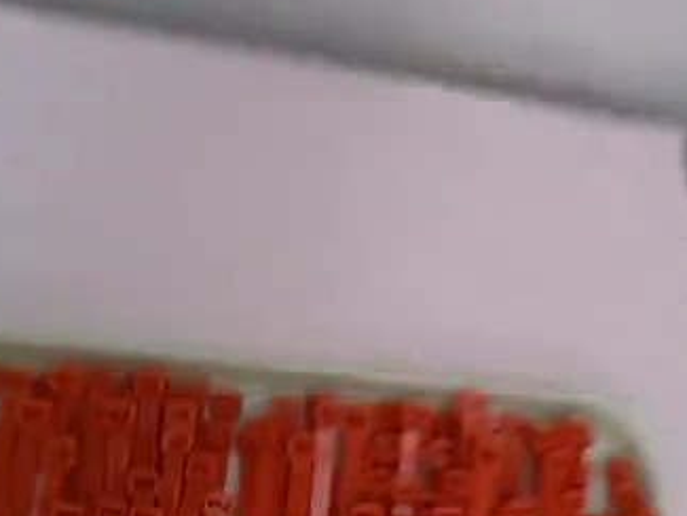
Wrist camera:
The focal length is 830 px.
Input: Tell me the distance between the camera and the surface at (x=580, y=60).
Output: 13.0 inches.
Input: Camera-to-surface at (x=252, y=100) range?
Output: 12.0 inches.
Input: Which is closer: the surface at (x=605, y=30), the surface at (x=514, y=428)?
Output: The surface at (x=514, y=428).
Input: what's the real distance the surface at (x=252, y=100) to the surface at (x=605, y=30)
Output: 5.3 inches.
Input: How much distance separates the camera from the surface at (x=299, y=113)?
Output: 12.1 inches.
